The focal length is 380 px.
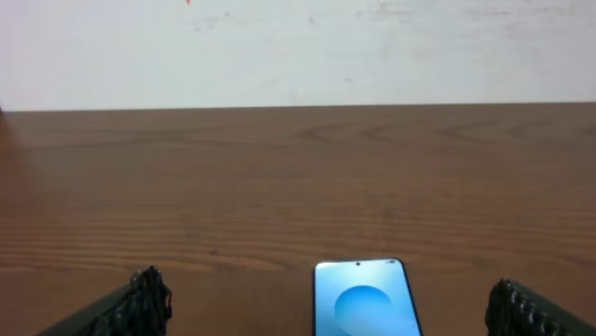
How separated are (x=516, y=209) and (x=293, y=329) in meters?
0.253

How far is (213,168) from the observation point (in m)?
0.475

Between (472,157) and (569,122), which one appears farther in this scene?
(569,122)

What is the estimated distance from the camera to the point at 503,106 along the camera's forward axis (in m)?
0.575

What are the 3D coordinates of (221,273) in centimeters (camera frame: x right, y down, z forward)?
(-6.4, 9.0, 32.6)

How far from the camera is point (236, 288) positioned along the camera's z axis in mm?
312

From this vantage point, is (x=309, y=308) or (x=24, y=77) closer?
(x=309, y=308)

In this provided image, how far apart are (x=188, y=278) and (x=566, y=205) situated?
0.373m

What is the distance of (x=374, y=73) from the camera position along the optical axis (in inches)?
22.80

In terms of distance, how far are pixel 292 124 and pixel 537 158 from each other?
330 mm

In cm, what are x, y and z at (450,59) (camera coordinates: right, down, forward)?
(23.3, -16.5, 55.8)

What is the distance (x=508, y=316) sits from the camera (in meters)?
0.082

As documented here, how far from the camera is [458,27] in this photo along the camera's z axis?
0.534m

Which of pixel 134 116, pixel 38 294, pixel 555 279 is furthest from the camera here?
pixel 134 116

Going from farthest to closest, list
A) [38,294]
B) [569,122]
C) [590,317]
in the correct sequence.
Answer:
[569,122] → [38,294] → [590,317]

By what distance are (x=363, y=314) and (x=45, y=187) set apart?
40.0 centimetres

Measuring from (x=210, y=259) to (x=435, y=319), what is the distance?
193 millimetres

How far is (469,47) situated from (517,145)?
0.567 ft

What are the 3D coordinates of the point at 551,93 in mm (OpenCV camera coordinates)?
(409, -120, 574)

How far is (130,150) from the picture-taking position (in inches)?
20.77

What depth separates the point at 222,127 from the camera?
1.873ft

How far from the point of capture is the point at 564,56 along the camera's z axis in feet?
1.784
